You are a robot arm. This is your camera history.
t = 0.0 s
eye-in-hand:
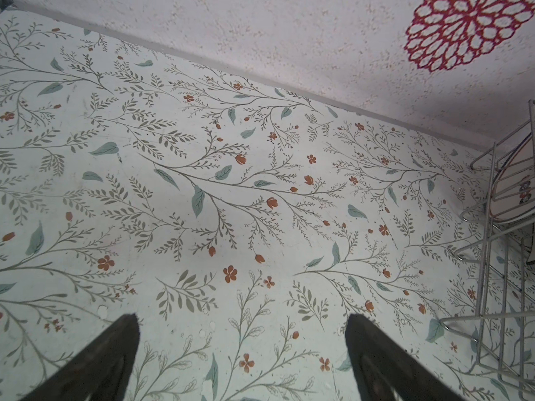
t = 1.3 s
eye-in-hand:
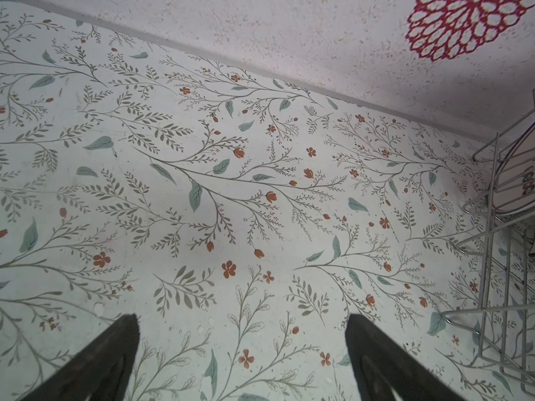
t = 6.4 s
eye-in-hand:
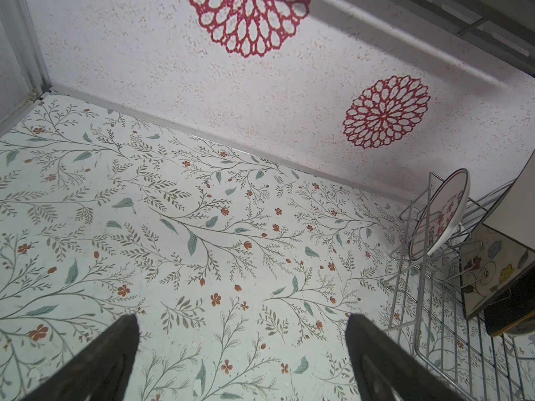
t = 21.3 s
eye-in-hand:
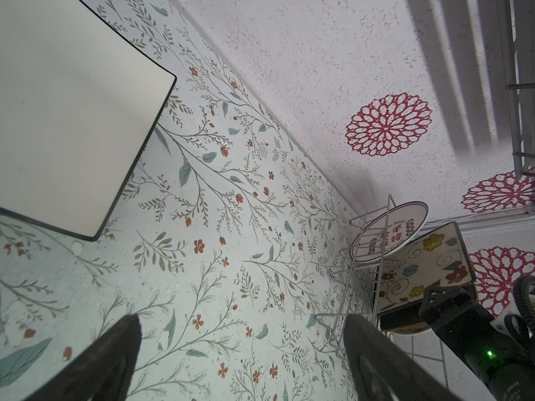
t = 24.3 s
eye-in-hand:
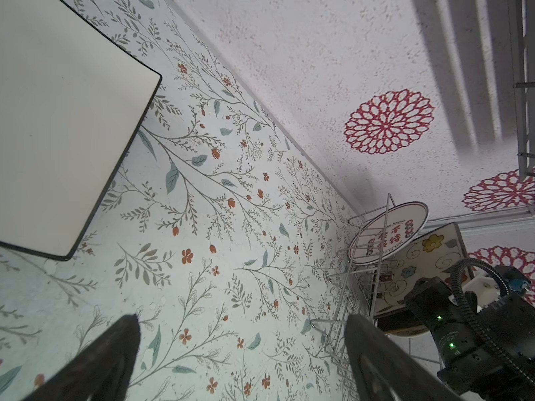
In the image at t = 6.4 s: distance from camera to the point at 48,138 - 14.0 in
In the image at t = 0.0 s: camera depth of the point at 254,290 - 9.8 in
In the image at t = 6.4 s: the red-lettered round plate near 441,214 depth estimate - 20.2 in
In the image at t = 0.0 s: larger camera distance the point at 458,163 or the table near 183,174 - the point at 458,163
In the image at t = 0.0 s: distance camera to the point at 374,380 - 3.5 in
